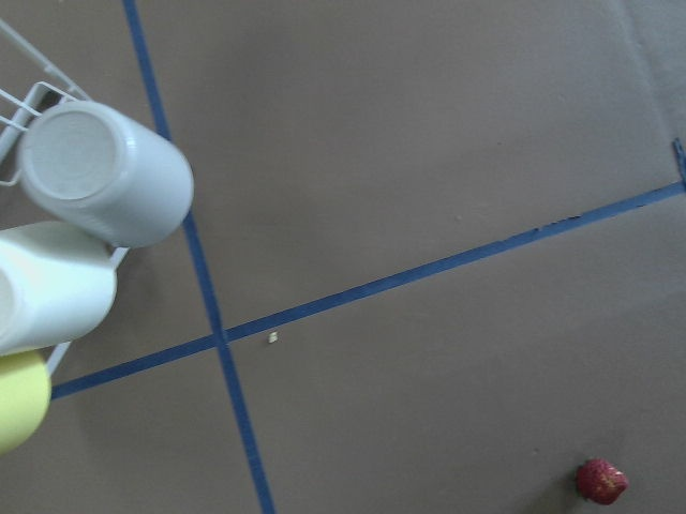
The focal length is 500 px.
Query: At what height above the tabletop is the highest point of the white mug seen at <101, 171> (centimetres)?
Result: Its top is 14.3cm up.
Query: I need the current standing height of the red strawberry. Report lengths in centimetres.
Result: It stands 2.8cm high.
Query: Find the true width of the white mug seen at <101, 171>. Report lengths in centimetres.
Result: I'd put it at 6.3cm.
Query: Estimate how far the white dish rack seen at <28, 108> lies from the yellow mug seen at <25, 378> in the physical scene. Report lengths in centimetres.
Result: Roughly 21.3cm.
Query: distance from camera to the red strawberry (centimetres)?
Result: It's about 36.3cm away.
